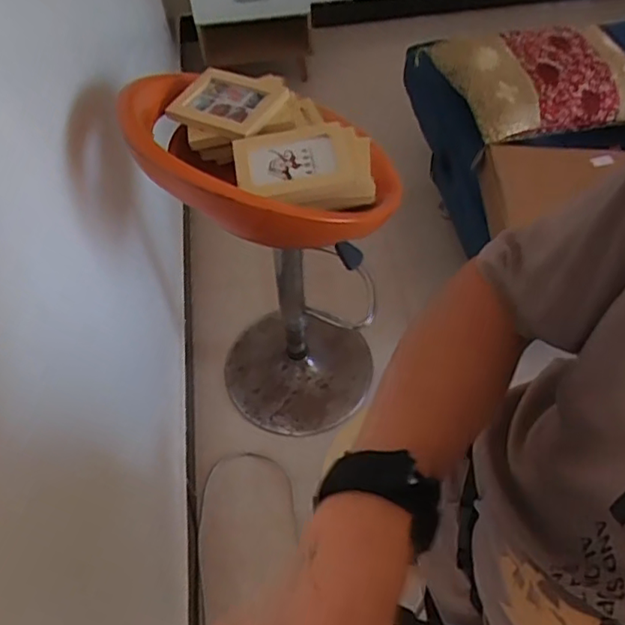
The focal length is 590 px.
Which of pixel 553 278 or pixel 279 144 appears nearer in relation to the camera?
pixel 553 278

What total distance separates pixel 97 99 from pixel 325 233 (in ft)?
1.292

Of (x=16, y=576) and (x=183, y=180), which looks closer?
(x=16, y=576)

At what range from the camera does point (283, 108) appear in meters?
0.937

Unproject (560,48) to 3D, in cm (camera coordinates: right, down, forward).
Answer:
(58.0, -61.7, 138.9)

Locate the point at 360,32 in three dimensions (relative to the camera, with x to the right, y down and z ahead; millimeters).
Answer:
(202, -1170, 2486)

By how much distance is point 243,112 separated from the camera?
939mm

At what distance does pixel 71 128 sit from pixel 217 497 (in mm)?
904

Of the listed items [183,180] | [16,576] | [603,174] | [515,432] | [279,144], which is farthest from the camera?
[603,174]

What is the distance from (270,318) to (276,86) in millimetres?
803

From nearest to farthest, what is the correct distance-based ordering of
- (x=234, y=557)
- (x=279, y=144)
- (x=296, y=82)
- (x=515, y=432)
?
(x=515, y=432) < (x=279, y=144) < (x=234, y=557) < (x=296, y=82)

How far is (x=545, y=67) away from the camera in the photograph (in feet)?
4.571

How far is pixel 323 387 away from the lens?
1.480m

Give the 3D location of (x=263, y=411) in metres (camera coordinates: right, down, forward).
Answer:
(-0.123, 0.247, 1.489)

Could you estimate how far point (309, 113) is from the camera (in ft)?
3.284

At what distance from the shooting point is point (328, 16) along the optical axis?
102.74 inches

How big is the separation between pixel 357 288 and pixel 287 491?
658 mm

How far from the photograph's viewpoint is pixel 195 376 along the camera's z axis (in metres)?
1.426

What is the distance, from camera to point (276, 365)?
1548mm

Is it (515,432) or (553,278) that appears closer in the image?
(553,278)

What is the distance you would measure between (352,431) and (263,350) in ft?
2.453

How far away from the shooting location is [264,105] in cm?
93.7

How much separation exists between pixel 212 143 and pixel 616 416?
783 millimetres
